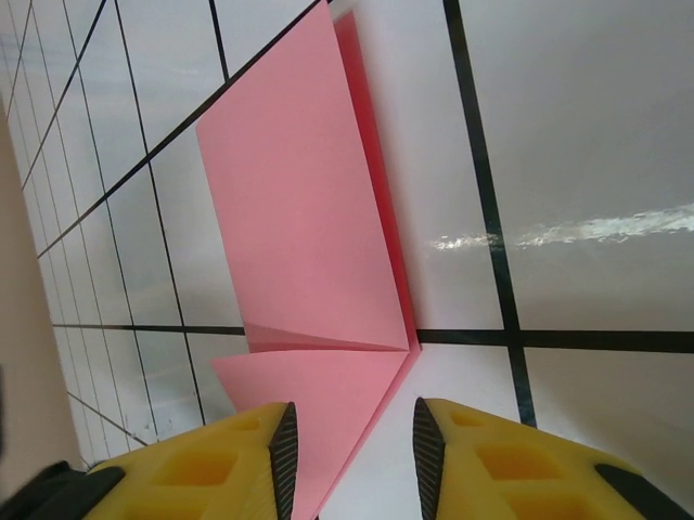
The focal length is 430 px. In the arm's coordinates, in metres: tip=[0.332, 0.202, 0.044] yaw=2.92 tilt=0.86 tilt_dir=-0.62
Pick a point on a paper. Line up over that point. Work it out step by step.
Paper: pixel (297, 179)
Spot straight below the gripper: (444, 377)
Offset right in the picture ≈ -0.057 m
Offset up in the picture ≈ 0.055 m
Picture right, in the arm's axes = (cos(yaw), sin(yaw)) = (cos(2.92), sin(2.92)) = (-0.976, 0.220)
Picture up, in the arm's axes = (-sin(yaw), cos(yaw)) = (-0.220, -0.976)
Move = offset right × picture right + offset up × picture up = -0.057 × (-0.976, 0.220) + 0.055 × (-0.220, -0.976) = (0.044, -0.066) m
Target = tip + move = (0.332, 0.202) + (0.044, -0.066) = (0.376, 0.136) m
Distance to move = √(0.044² + (-0.066)²) = 0.079 m
Lined up already (within 0.02 m)? 0.079 ≥ 0.02, so no
